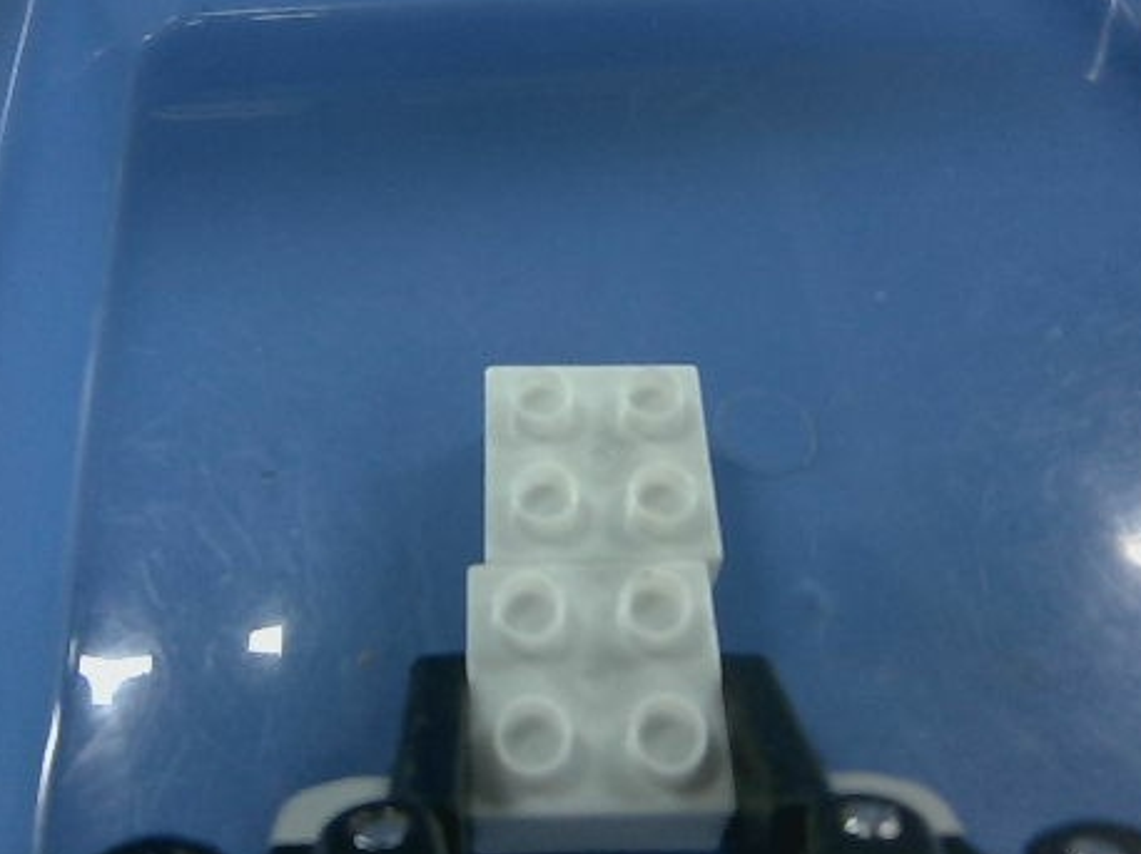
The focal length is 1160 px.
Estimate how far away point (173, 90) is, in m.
0.237
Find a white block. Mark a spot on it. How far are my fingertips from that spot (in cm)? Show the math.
Where the fingertips would meet: at (591, 728), depth ≈ 16.0 cm
White block: at (596, 461), depth ≈ 16.3 cm
Forward = object depth - fingertip depth = 16.3 - 16.0 = 0.3 cm
Right of the fingertips ≈ 0.1 cm
Down from the fingertips ≈ -3.6 cm
Distance = √(forward² + right² + down²) = √(0.3² + 0.1² + (-3.6)²) = 3.6 cm
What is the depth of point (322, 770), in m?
0.155
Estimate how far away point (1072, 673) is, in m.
0.165
